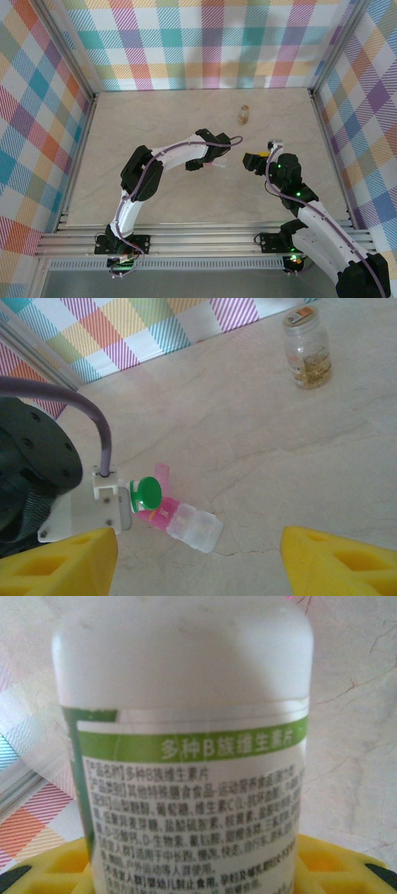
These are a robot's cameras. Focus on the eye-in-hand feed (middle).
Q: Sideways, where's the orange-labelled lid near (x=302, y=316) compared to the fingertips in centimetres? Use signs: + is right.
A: +12.0
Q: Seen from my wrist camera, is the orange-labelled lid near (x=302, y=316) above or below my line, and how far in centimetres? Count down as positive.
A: -8.6
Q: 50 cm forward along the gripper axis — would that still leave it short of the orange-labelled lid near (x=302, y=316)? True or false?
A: False
